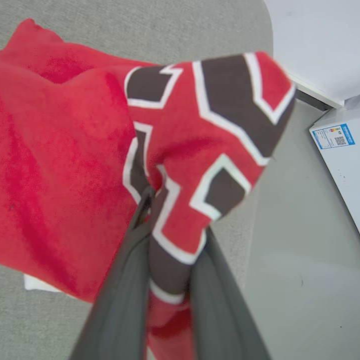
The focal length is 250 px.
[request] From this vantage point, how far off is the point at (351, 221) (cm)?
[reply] 90.1 cm
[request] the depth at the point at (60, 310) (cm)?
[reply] 19.8 cm
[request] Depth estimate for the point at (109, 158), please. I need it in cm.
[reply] 11.0 cm
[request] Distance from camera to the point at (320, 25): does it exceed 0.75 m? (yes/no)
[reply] no
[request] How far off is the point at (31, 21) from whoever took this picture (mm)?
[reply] 180 mm
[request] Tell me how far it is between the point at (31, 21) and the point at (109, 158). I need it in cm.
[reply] 15.9 cm
